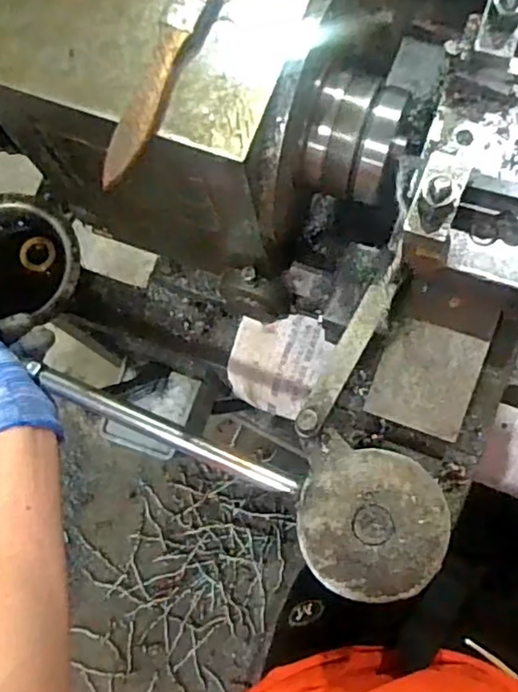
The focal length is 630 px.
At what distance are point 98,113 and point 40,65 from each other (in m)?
0.045

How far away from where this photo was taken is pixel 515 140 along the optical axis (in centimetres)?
43.1

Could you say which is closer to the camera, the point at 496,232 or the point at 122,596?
the point at 496,232

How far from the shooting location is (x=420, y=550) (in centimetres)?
39.2

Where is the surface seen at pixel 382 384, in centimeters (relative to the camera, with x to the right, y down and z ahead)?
(8.7, 2.8, 43.7)

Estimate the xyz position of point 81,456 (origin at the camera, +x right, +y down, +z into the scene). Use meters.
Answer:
(-0.385, 0.244, 1.359)

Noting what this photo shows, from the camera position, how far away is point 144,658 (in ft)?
4.009

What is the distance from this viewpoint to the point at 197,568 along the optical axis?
125.1cm

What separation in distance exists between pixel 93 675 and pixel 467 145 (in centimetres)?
121.3

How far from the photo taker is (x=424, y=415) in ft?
1.405

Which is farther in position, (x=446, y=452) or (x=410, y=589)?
(x=446, y=452)

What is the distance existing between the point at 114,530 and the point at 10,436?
920 millimetres

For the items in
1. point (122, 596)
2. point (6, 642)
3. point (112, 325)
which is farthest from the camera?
point (122, 596)

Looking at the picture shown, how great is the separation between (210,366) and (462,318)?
285 mm

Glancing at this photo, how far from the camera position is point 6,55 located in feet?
1.208

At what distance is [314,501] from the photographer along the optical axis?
414 mm

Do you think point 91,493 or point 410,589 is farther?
point 91,493

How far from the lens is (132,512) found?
1.300m

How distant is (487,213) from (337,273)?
5.05 inches

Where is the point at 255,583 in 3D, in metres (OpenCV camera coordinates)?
(-0.007, 0.491, 1.242)

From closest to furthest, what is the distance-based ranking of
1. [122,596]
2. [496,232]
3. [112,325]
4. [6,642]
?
1. [6,642]
2. [496,232]
3. [112,325]
4. [122,596]

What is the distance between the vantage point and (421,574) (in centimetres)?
38.7
